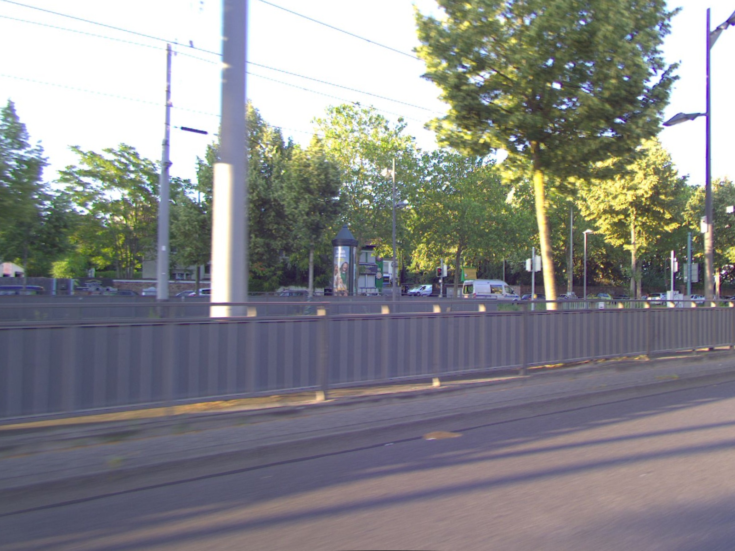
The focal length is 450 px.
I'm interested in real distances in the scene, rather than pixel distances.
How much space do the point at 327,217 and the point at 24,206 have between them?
907 cm

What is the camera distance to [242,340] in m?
4.29

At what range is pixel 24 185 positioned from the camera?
1262 cm

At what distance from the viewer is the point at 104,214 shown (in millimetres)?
40888

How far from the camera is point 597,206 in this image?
2633 centimetres

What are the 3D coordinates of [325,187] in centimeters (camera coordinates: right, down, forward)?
(-153, -309, 1671)

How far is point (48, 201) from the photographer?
79.1 feet

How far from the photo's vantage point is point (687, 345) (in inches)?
310

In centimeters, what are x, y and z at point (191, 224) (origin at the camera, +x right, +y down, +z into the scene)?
(-936, -261, 2478)

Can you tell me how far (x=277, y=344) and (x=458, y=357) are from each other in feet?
7.48

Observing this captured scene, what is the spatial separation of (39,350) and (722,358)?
32.7ft

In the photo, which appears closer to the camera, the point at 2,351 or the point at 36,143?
the point at 2,351

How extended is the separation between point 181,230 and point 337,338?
22148 mm

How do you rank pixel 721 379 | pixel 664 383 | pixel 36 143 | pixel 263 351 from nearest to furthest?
pixel 263 351, pixel 664 383, pixel 721 379, pixel 36 143

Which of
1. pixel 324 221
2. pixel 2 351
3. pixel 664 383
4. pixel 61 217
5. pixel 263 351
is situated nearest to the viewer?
pixel 2 351

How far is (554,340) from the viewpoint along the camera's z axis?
624 centimetres

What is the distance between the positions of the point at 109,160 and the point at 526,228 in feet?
114

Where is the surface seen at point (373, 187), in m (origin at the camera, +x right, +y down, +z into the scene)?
(0.51, -6.21, 33.12)

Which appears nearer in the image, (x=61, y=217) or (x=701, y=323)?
(x=701, y=323)

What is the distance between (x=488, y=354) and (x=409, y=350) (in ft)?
4.03

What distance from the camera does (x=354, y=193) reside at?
122ft

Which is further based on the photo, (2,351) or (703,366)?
(703,366)

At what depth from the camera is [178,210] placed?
2455cm
